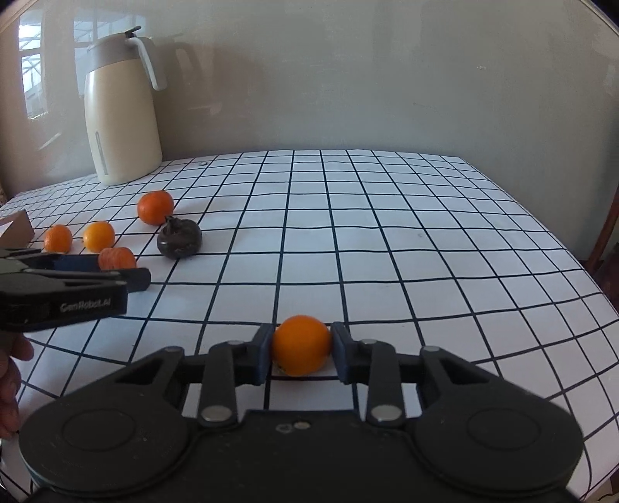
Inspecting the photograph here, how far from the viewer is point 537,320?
6.75 inches

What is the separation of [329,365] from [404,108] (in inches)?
19.67

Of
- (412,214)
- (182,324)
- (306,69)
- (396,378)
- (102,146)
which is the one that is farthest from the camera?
(306,69)

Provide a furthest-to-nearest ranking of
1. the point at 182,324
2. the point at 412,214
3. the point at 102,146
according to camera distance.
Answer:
the point at 102,146 > the point at 412,214 > the point at 182,324

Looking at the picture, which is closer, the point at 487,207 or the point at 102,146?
the point at 487,207

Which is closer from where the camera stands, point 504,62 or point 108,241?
point 108,241

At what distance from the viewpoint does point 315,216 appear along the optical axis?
0.303m

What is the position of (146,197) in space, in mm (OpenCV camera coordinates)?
(-175, -73, 281)

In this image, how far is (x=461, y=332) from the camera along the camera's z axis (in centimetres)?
17.4

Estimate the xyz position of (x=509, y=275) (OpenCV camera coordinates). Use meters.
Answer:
(0.189, 0.010, 0.218)

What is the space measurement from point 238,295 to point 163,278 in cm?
7.4

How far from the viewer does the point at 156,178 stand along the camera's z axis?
0.429 metres

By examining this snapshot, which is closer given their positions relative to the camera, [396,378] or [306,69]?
[396,378]

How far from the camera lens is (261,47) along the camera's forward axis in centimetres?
40.3

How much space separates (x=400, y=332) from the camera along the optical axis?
179 mm

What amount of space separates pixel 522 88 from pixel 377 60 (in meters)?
0.343

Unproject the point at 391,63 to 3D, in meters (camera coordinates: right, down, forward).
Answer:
(0.159, -0.366, 0.416)

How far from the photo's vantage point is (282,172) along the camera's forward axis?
1.358 ft

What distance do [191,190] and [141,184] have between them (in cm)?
12.4

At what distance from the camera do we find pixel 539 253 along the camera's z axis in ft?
0.797

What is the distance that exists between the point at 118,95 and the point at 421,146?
0.563 meters

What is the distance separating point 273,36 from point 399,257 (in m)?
0.444

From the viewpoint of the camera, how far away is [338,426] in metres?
0.053
